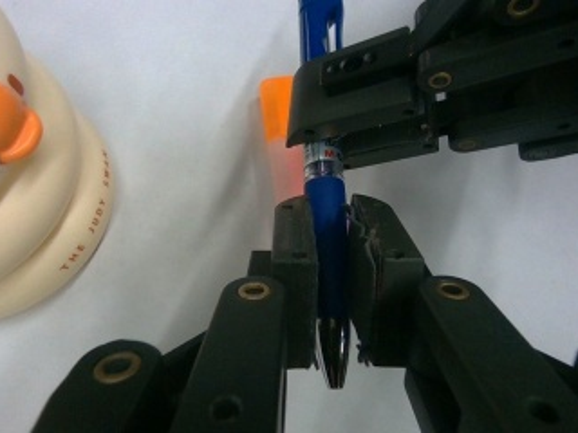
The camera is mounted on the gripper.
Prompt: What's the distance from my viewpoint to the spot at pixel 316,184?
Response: Looks like 3.8 in.

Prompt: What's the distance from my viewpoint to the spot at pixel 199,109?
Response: Looks like 7.9 in.

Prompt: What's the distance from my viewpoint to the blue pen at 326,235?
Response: Looks like 3.6 in.

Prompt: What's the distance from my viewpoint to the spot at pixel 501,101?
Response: Looks like 4.4 in.

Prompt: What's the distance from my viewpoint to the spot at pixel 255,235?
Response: Looks like 7.1 in.

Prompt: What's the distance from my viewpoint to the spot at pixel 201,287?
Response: Looks like 6.8 in.

